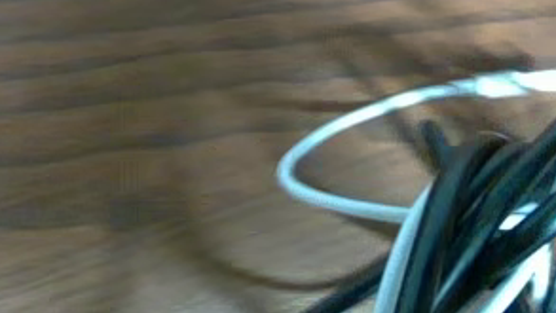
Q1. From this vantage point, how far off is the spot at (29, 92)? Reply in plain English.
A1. Looks like 0.185 m.

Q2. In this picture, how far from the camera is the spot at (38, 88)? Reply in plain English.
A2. Maybe 0.186 m.

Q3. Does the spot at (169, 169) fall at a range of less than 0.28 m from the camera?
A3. yes

